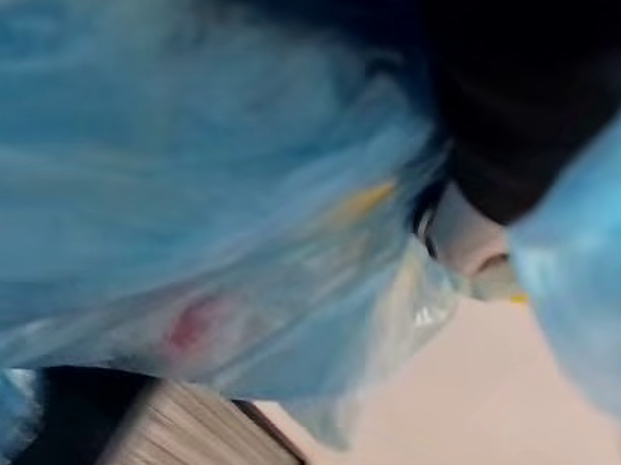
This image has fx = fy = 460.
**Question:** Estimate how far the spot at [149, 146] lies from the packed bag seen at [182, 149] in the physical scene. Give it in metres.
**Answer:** That's roughly 0.005 m.

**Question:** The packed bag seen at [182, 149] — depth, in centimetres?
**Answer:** Close to 7.7 cm.

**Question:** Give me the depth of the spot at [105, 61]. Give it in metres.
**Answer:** 0.076 m from the camera.

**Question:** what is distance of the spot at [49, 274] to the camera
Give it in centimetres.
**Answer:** I'd say 8.6 cm.

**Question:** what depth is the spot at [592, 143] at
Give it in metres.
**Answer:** The depth is 0.059 m.

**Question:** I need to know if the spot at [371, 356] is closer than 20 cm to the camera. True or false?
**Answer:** true

